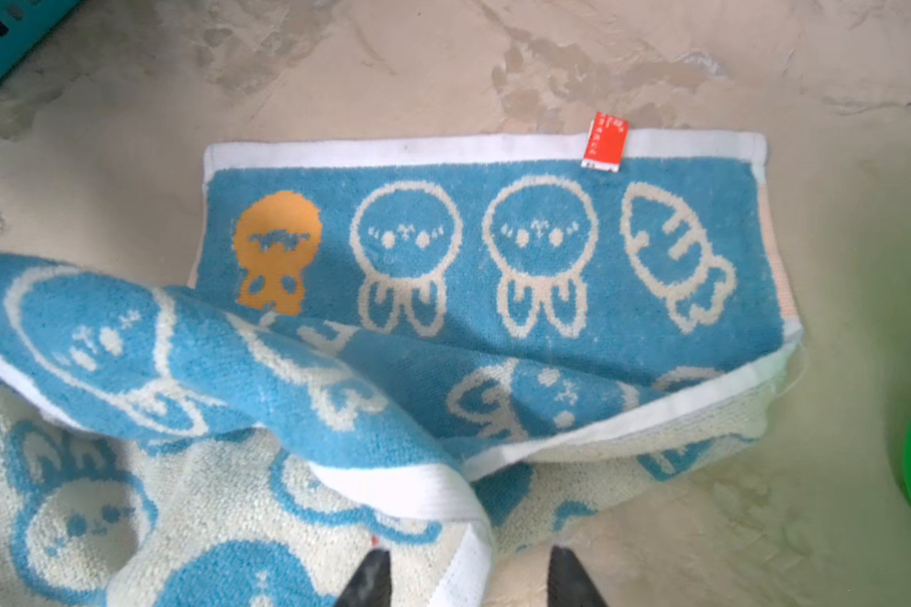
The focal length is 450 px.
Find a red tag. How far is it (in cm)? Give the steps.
Location: (607, 139)
Edge pixels: (599, 169), (613, 116)
Apparent size = sqrt((613 - 599)**2 + (169 - 116)**2) = 55 px
Real size ~ 2.5 cm
Depth = focal length * real size / apparent size = 450 * 2.5 / 55 = 20.5 cm
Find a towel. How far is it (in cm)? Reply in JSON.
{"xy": [471, 335], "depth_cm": 18.8}
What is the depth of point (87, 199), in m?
0.213
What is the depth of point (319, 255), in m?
0.200
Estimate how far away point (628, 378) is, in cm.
18.0
